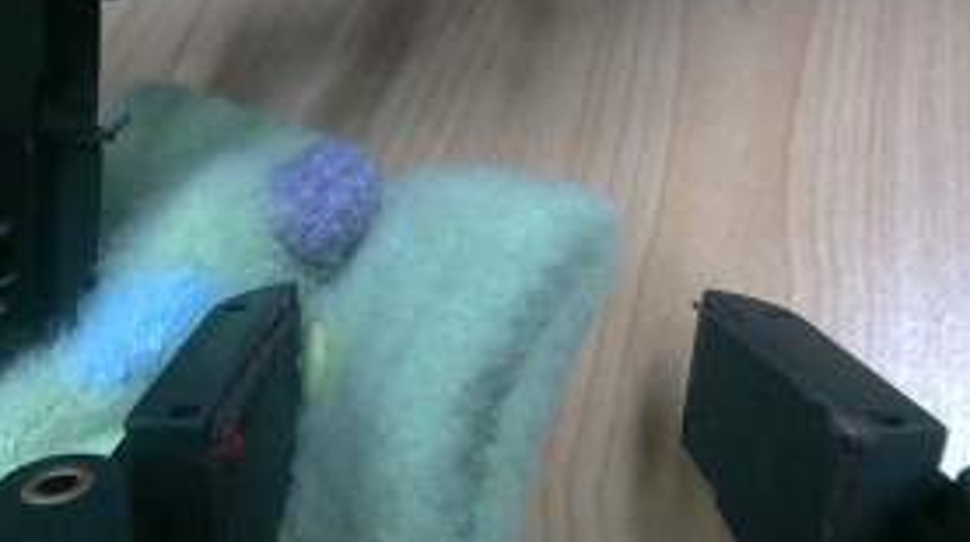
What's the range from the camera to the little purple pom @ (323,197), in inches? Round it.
About 4in.
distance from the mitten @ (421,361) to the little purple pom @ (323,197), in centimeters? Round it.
Roughly 3cm.
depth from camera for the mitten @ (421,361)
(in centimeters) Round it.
About 9cm from the camera.
